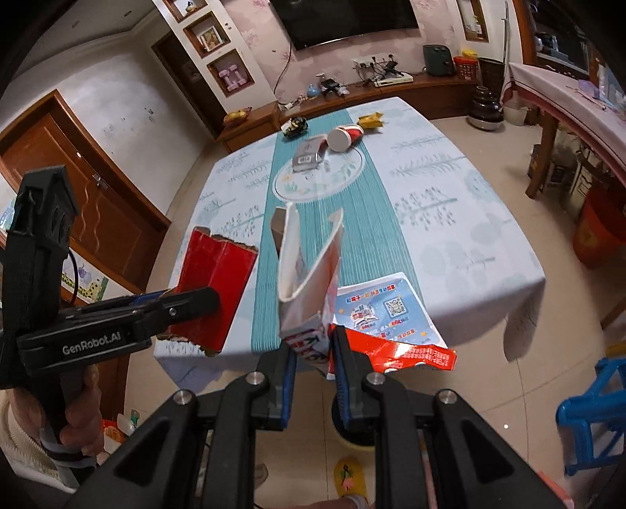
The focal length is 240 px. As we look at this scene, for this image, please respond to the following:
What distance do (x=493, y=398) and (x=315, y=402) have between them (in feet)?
2.26

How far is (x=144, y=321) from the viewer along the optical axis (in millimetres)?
97

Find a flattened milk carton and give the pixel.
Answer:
[308,274]

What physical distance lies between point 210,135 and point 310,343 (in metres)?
4.05

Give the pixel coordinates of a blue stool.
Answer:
(590, 415)

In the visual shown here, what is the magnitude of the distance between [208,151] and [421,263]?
11.772 ft

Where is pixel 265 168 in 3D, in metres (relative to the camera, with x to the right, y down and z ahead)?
(-0.124, -0.255, 0.560)

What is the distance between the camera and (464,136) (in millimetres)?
1336

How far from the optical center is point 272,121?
1.49 metres

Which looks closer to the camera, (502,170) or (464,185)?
(464,185)

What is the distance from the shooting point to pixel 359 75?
1.56 m

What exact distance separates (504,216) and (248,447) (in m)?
0.39

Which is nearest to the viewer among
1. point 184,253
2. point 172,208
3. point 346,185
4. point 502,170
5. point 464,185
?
point 464,185

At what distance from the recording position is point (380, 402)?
0.223ft

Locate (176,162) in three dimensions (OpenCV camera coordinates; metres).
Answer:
(-1.706, -1.317, 2.394)

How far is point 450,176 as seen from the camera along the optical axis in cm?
33.8

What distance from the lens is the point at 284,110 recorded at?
66.59 inches

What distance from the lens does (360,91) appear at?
146.3 centimetres

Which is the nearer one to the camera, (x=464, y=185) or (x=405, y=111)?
(x=464, y=185)
